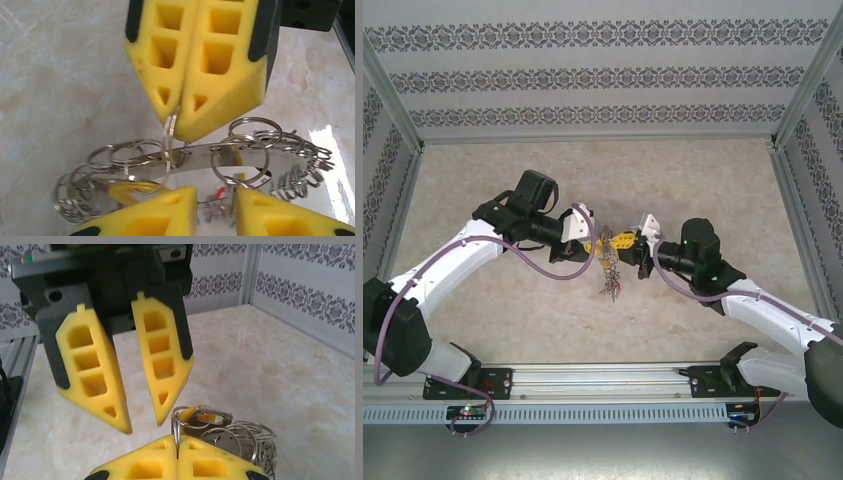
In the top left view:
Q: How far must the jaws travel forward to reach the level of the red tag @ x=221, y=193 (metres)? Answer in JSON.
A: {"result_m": 0.151}
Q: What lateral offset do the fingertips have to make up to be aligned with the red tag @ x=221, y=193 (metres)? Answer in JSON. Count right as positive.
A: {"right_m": 0.006}
